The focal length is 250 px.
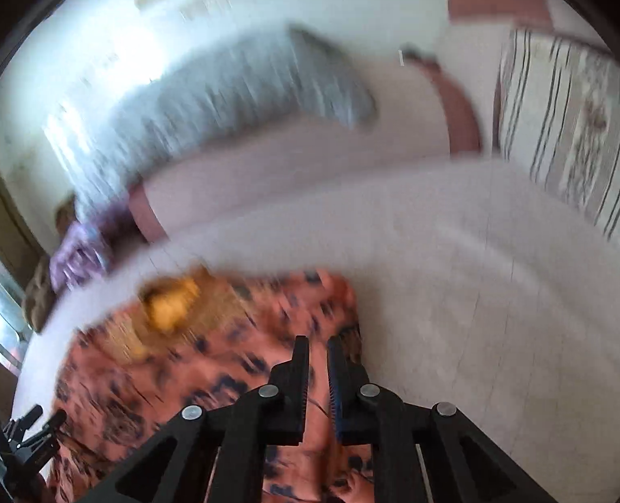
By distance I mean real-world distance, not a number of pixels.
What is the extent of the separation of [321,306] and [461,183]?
31.5 cm

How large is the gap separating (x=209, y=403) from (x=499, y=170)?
0.549 meters

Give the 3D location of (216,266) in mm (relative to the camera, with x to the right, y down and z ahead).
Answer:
(-130, 19, 332)

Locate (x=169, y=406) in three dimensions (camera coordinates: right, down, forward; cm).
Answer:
(-12.3, 12.9, 15.8)

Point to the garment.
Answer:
(212, 355)

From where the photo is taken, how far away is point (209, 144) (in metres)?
0.391

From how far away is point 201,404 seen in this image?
0.523ft

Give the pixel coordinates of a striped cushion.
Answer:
(568, 125)

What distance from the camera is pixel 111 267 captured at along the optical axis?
1.426 feet

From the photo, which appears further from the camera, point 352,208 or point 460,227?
point 352,208

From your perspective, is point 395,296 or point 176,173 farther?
point 176,173

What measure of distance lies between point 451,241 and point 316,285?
0.164m

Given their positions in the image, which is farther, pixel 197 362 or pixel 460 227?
pixel 460 227

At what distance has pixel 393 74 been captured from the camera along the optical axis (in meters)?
0.392

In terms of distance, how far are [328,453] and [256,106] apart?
1.434 feet

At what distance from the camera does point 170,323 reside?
253mm

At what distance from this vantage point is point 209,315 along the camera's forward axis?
0.242 metres

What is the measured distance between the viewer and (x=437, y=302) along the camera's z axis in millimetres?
201

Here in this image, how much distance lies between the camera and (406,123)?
39.8 cm
